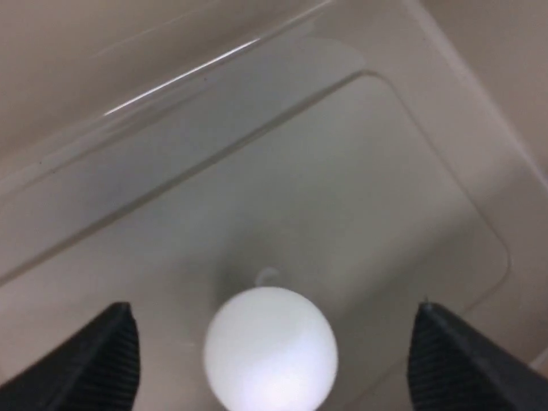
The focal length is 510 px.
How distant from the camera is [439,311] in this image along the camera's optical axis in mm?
109

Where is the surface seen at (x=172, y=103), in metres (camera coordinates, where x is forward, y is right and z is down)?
(0.193, -0.038, -0.038)

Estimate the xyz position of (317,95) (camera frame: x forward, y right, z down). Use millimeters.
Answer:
(208, 17, -44)

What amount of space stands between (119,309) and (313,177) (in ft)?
0.353

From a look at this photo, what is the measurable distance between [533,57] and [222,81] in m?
0.119

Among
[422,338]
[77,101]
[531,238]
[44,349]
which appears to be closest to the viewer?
[422,338]

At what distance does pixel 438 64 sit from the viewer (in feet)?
0.750

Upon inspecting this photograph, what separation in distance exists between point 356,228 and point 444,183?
4.4cm

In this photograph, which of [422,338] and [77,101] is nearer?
[422,338]

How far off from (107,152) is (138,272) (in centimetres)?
4.5

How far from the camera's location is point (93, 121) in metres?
0.186

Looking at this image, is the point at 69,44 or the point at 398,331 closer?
the point at 69,44

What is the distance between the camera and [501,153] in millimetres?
220

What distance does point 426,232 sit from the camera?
204mm

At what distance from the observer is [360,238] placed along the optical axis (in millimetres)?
197

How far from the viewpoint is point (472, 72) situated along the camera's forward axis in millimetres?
224

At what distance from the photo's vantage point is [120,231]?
7.00 inches
